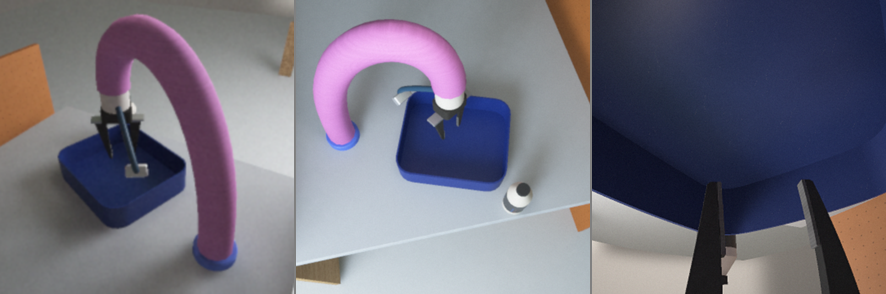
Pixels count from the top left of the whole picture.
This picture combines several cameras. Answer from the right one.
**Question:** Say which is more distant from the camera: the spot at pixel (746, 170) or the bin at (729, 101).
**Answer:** spot at pixel (746, 170)

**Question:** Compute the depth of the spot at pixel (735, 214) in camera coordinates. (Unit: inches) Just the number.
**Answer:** 12

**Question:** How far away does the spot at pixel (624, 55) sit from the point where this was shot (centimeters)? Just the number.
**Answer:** 14

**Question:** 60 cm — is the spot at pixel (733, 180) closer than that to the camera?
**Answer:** yep

